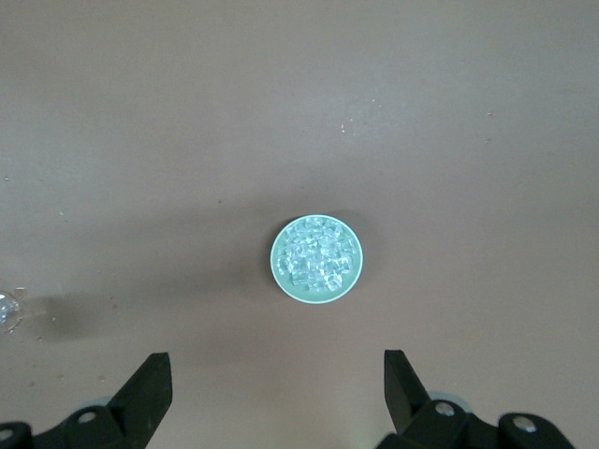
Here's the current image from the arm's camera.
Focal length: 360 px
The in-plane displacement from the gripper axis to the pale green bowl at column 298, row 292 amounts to 9 mm to the right and 85 mm down.
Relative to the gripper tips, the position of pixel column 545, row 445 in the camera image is lower.
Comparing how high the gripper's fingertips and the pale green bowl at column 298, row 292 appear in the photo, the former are lower.
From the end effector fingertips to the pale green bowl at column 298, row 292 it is 387 mm.
